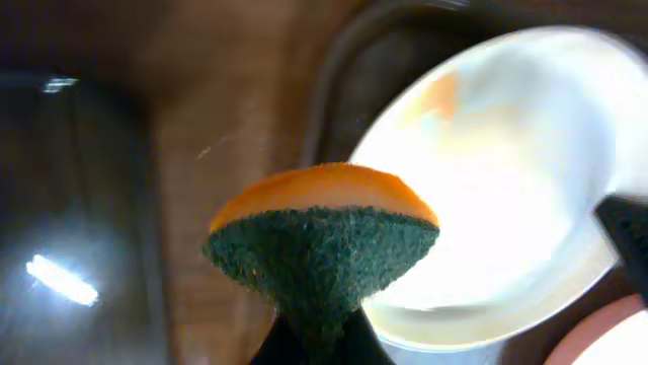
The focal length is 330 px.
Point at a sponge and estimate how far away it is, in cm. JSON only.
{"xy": [322, 233], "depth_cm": 6.8}
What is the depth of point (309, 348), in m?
0.075
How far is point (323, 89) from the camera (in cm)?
15.7
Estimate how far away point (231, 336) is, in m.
0.207
